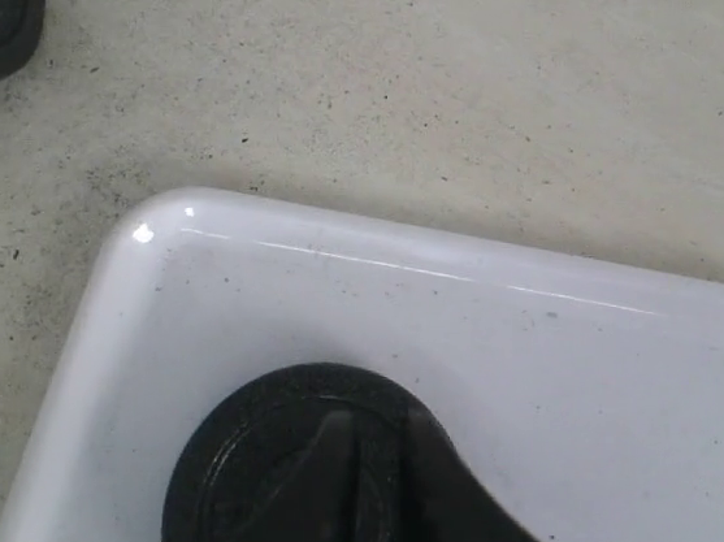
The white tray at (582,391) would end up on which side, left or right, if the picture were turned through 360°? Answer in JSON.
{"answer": "right"}
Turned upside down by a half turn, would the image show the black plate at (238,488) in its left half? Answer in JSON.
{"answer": "no"}
